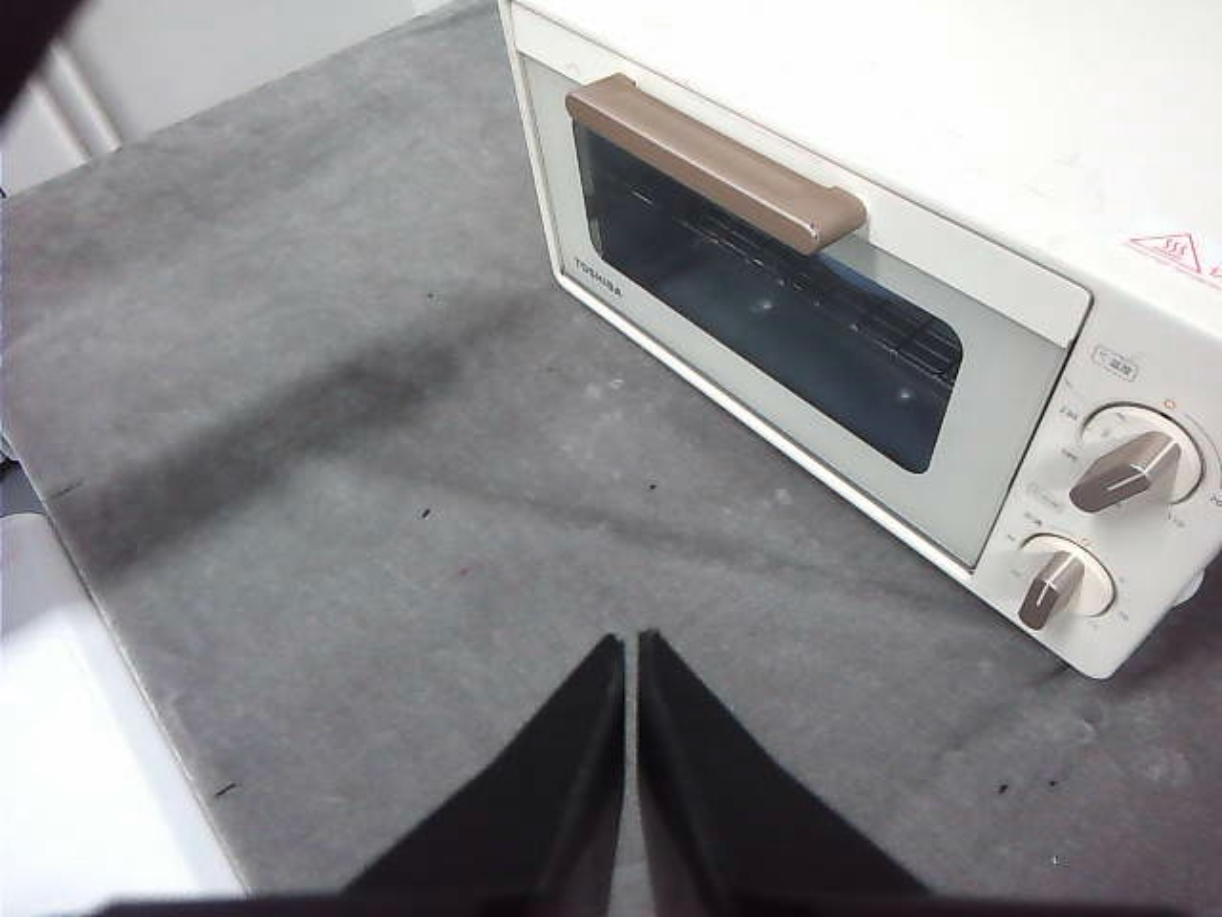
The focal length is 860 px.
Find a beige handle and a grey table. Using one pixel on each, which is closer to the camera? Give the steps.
Beige handle: at (711, 161), depth ≈ 32.3 cm
Grey table: at (346, 480), depth ≈ 48.4 cm
Depths: 32.3 < 48.4
Closer to the camera: beige handle
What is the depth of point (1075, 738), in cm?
36.6
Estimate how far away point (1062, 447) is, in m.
0.289
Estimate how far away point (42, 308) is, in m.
0.599
